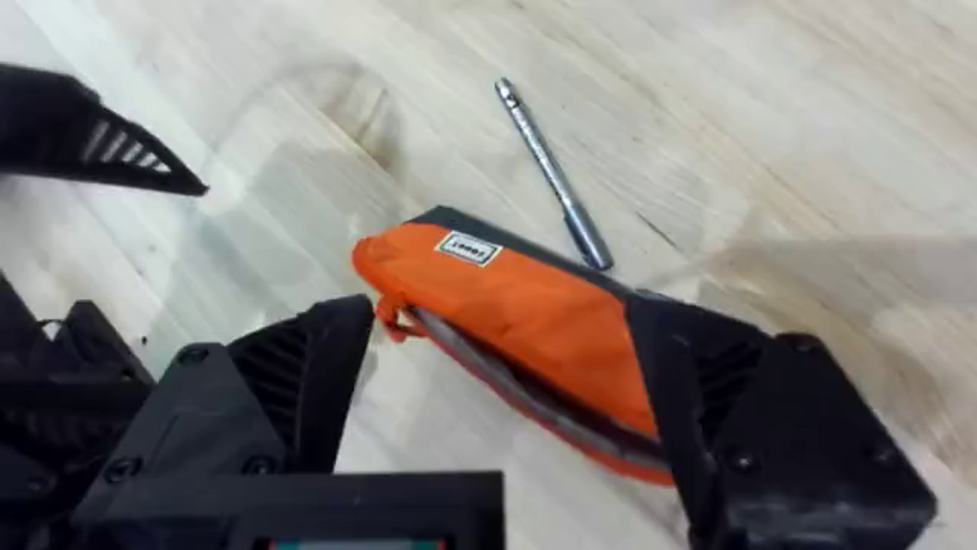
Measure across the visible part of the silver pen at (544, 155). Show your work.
Actual size ≈ 14.4 cm
Edge pixels: (504, 78), (605, 273)
Apparent size = sqrt((605 - 504)^2 + (273 - 78)^2) = 220 px
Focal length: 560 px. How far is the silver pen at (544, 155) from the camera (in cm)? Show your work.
Depth = focal length * actual size / apparent size = 560 * 14.4 / 220 = 36.7 cm
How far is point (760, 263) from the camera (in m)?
0.319
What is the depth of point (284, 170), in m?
0.442
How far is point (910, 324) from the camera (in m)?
0.293
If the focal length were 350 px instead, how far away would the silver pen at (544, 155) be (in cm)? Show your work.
Depth = focal length * actual size / apparent size = 350 * 14.4 / 220 = 22.9 cm
